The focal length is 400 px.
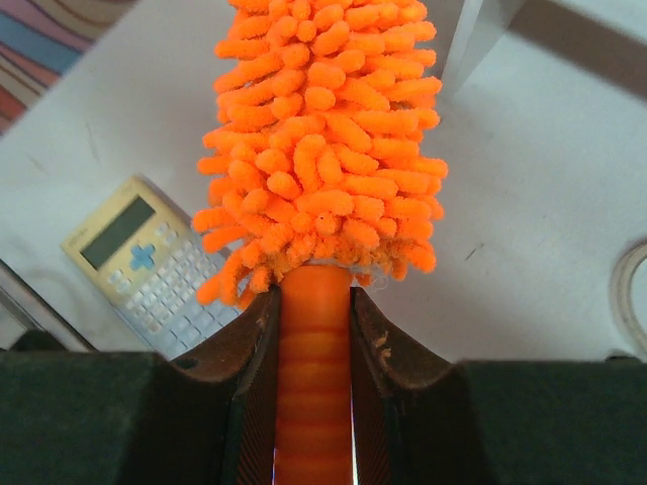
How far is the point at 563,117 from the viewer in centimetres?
30.6

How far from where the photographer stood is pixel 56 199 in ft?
1.064

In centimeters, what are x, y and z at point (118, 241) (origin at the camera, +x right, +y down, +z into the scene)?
(-14.9, -0.4, 29.2)

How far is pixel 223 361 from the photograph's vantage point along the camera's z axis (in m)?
0.077

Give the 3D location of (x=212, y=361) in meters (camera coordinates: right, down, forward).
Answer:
(-0.021, 0.022, 0.076)

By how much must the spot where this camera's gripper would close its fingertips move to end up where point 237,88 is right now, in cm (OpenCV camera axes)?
(-3.1, -7.8, 0.2)

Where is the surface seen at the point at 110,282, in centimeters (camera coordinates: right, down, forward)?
(-15.0, 2.5, 28.3)

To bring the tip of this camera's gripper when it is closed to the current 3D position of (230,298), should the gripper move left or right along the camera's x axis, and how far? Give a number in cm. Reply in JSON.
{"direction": "left", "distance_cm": 2.8}

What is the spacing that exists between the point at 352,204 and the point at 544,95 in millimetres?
274

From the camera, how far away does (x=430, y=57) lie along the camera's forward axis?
154 mm

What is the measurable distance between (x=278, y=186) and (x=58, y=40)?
418 millimetres

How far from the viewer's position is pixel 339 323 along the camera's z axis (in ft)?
0.407

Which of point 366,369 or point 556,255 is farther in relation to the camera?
point 556,255

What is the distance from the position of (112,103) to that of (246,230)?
29.0 cm

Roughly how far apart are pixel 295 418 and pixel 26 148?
36.2 cm

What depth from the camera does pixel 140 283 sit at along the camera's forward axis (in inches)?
11.02

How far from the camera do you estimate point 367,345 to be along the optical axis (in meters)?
0.090

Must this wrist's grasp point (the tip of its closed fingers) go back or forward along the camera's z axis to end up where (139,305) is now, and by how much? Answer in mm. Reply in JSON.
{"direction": "forward", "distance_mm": 126}

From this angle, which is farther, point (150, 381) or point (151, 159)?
point (151, 159)

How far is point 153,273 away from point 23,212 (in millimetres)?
140

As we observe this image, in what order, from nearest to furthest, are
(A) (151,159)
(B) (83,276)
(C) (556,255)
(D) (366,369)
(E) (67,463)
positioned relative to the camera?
(E) (67,463)
(D) (366,369)
(C) (556,255)
(B) (83,276)
(A) (151,159)

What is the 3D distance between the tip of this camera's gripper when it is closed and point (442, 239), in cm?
16.4

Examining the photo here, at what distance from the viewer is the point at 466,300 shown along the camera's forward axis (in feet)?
0.897

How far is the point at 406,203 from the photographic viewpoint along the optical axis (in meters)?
0.126

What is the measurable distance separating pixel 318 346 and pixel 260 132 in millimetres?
74

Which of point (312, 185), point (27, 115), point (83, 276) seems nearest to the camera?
point (312, 185)

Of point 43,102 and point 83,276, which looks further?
point 43,102
